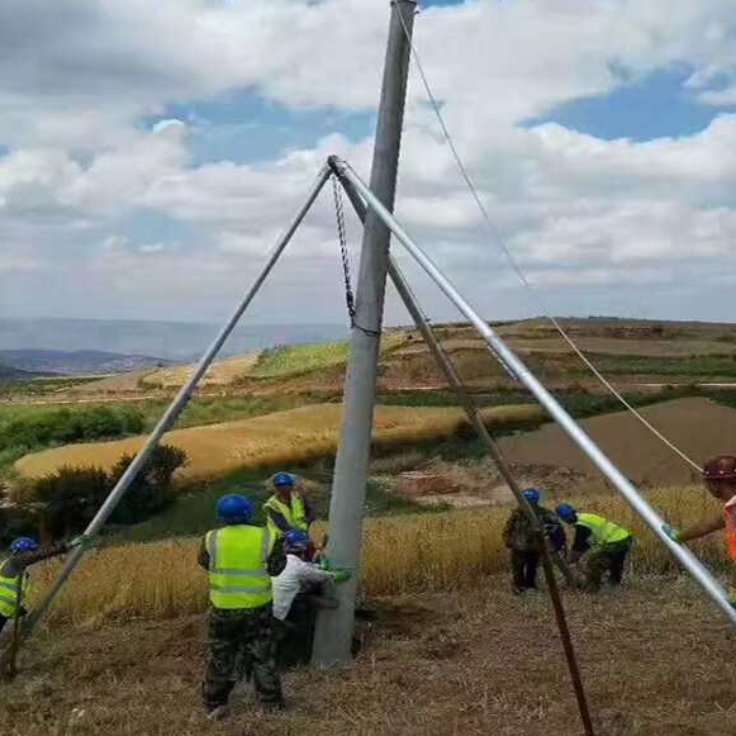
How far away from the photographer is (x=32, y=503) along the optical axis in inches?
1532

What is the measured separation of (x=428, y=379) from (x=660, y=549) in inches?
2227

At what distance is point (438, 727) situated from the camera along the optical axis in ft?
22.1

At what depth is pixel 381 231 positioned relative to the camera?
9.06m

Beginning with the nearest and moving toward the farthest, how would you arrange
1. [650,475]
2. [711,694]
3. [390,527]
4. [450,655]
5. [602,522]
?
[711,694] < [450,655] < [602,522] < [390,527] < [650,475]

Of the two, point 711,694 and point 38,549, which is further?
point 38,549

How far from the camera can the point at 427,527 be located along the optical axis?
48.8 feet

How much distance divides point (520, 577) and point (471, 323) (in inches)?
233

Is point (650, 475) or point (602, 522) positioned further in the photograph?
point (650, 475)

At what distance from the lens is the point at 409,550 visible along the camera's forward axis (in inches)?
492

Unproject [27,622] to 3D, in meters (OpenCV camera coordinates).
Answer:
(-3.27, 2.44, 9.56)

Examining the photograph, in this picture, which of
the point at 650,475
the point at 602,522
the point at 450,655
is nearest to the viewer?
the point at 450,655

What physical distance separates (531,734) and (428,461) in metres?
36.0

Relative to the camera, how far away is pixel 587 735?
5.88m

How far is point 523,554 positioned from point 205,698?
5.06 meters

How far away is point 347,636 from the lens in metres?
9.05

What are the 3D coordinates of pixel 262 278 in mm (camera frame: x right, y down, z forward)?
(-1011, -866, 9389)

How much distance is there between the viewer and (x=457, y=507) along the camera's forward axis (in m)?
31.3

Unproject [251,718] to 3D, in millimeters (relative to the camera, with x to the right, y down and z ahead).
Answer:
(-853, 2570, 7303)

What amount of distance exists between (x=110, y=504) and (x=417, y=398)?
50313 mm

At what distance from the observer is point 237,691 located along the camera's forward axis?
834 cm

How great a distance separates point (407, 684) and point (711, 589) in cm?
306

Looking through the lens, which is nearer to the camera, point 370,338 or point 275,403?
point 370,338
